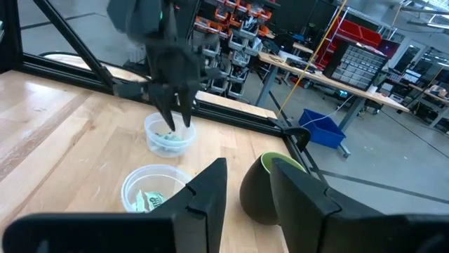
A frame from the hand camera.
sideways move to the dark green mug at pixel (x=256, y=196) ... 1.4 inches to the right
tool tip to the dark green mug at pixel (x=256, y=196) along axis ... 8.0 inches
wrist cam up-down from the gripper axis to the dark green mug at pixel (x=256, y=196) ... 6.8 inches down
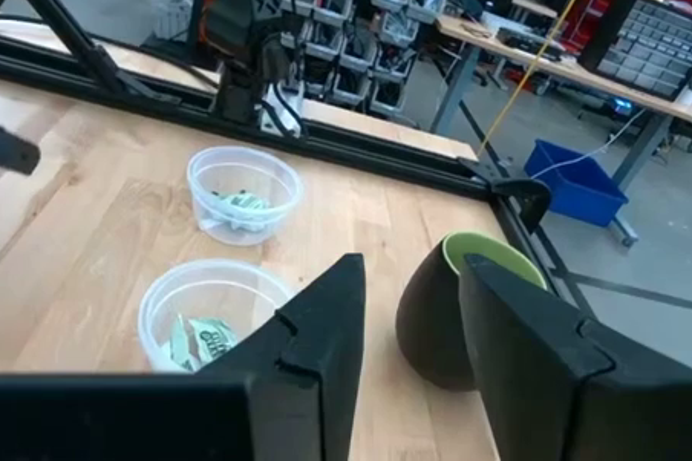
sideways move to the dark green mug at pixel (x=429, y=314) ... 1.5 inches to the right
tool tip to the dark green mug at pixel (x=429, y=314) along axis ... 8.2 inches
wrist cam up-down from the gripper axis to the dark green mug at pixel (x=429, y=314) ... 6.2 inches down
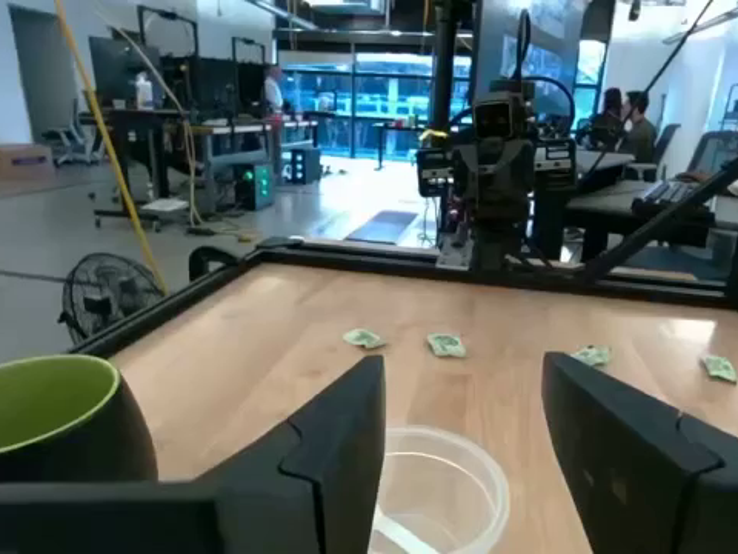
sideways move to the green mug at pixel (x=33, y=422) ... 8.3 inches to the left
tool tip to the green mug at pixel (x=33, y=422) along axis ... 4.8 inches
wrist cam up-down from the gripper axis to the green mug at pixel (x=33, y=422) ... 4.0 inches down
